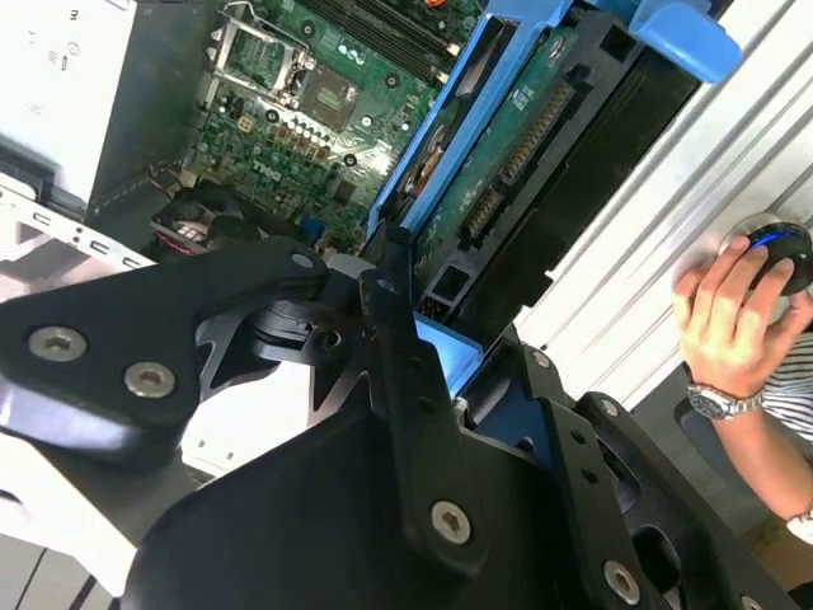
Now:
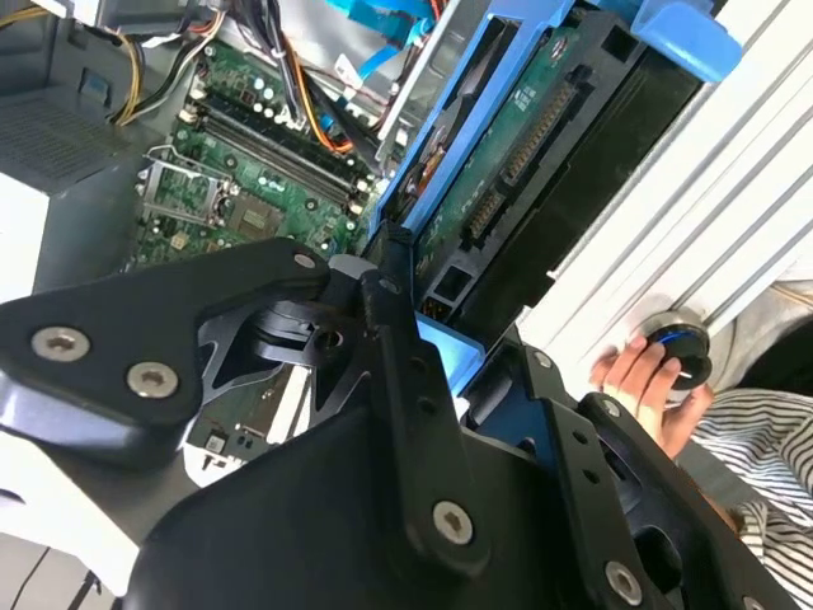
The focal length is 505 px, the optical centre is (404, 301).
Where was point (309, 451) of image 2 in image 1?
on the gripper
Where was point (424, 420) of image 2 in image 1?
on the gripper
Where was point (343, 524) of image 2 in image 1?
on the gripper
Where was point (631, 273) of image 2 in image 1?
[729, 168]
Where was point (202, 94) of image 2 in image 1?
out of view
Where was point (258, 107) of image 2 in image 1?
out of view
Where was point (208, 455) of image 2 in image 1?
hidden
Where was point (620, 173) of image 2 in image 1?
on the gripper
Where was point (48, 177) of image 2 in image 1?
out of view
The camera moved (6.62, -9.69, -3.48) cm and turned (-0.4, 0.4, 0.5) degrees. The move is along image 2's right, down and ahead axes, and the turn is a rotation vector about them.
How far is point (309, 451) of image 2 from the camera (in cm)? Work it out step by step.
In image 1: it moves with the camera, so can't triangulate
Depth by eye ≈ 7.5 cm
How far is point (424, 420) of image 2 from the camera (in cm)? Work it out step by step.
In image 1: it moves with the camera, so can't triangulate
Depth by eye ≈ 8.1 cm
